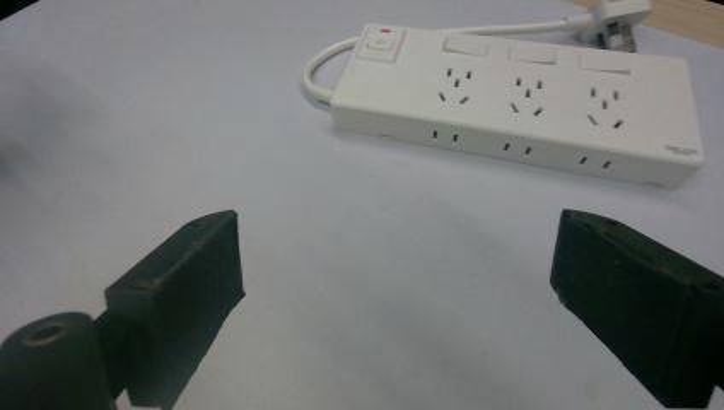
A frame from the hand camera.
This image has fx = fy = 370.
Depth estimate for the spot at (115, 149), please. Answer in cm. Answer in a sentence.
Seen from the camera, the spot at (115, 149) lies at a depth of 26.7 cm.

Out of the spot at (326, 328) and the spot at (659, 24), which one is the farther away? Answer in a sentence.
Between the spot at (326, 328) and the spot at (659, 24), the more distant from the lens is the spot at (659, 24).

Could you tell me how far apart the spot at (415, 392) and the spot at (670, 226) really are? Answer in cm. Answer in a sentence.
The distance from the spot at (415, 392) to the spot at (670, 226) is 16.7 cm.

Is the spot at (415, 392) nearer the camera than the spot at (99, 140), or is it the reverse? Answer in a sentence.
When the spot at (415, 392) and the spot at (99, 140) are compared by distance to the camera, the closer is the spot at (415, 392).

